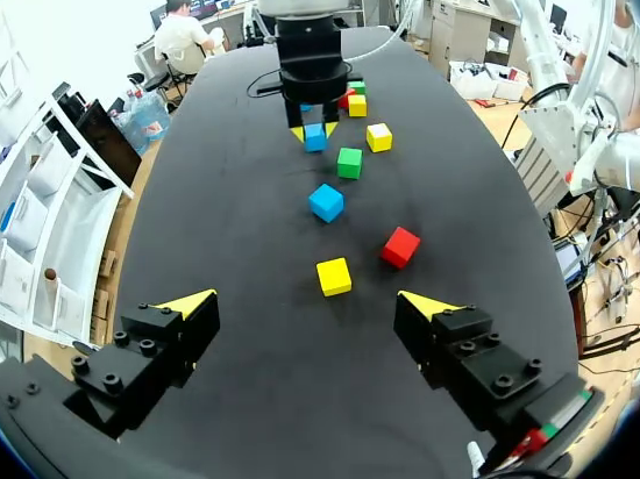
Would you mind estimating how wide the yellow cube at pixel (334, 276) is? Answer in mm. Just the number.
32
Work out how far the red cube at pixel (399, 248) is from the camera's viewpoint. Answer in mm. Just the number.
246
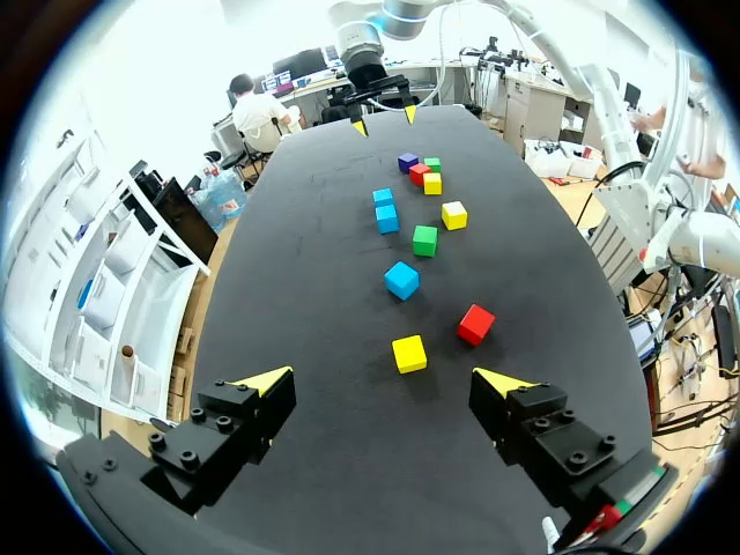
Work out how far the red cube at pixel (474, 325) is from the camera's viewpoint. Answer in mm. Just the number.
246
